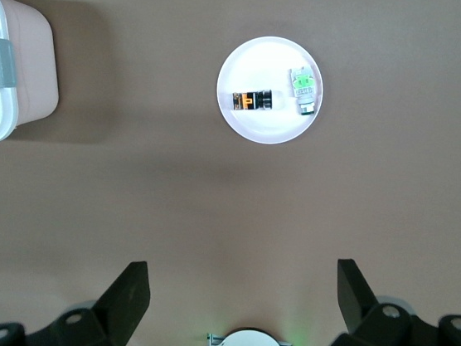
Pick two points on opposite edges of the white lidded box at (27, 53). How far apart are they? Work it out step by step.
Real size: about 18.9 cm
Edge pixels: (27, 5), (27, 122)
Size in pixels = 122 - 5 = 117 px
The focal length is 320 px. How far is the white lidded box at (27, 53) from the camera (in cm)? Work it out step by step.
Depth = focal length * real size / size in pixels = 320 * 18.9 / 117 = 51.7 cm
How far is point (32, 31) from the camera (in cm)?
50.7
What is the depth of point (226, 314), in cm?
69.0
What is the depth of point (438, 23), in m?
0.531
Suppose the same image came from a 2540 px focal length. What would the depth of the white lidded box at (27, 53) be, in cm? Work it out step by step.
Depth = focal length * real size / size in pixels = 2540 * 18.9 / 117 = 410.3 cm
